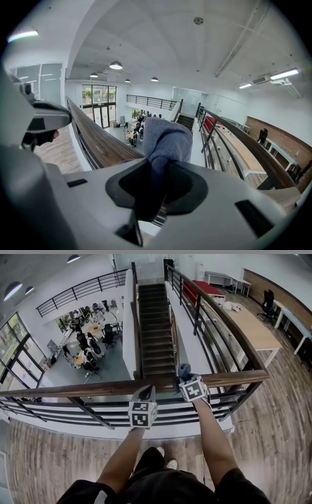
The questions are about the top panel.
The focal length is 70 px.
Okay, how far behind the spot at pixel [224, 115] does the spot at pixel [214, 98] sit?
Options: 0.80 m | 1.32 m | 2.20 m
0.80 m
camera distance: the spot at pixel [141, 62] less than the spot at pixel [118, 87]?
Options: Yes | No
Yes
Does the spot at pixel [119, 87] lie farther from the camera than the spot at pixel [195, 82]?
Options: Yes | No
Yes
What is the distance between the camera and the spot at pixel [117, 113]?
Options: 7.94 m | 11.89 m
7.94 m
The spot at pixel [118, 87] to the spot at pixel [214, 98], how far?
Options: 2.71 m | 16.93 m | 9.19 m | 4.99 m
9.19 m
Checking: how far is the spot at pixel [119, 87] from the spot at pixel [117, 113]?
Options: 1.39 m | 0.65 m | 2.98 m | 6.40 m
2.98 m
